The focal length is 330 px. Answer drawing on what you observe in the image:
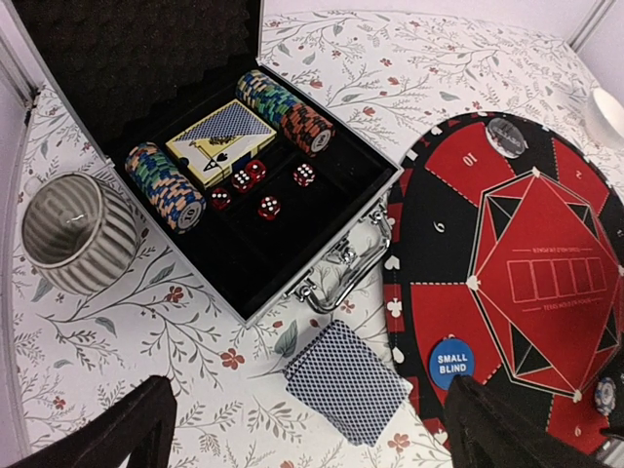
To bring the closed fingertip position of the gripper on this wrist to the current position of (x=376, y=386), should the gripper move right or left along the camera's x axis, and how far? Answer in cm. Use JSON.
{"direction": "right", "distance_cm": 5.3}

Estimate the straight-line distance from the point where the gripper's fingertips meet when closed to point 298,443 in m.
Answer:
0.190

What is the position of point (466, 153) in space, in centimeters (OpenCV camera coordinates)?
(19.0, -9.2, 36.4)

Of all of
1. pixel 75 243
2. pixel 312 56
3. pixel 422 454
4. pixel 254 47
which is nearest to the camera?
pixel 422 454

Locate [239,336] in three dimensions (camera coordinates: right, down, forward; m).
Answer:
(-0.059, 0.090, 0.266)

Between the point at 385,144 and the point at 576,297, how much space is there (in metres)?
0.302

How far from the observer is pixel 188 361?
0.831ft

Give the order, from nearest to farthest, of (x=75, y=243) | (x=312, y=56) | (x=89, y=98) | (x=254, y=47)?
(x=89, y=98), (x=75, y=243), (x=254, y=47), (x=312, y=56)

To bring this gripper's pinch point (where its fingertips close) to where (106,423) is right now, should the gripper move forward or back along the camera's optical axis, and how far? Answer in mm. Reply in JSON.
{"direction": "back", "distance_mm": 33}

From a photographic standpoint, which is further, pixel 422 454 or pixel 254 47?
pixel 254 47

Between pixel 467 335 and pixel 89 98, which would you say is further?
pixel 467 335

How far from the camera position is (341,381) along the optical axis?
0.238 m

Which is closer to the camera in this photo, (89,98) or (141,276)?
(89,98)

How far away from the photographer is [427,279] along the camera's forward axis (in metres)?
0.294

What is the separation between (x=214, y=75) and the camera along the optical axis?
1.043ft

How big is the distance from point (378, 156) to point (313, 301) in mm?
152

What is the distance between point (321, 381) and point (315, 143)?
8.43 inches

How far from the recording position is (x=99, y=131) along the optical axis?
0.254m

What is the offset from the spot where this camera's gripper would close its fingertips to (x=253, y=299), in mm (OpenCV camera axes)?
(-43, 1, 152)

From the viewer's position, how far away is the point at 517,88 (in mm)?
441

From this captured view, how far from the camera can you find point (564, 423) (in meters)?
0.249

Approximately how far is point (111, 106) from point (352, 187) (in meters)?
0.240

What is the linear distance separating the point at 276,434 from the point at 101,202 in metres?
0.230

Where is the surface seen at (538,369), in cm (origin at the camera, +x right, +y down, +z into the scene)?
(24.2, 14.7, 27.2)

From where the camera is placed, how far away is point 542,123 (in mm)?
417

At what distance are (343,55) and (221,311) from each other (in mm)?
361

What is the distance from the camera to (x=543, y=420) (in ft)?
0.822
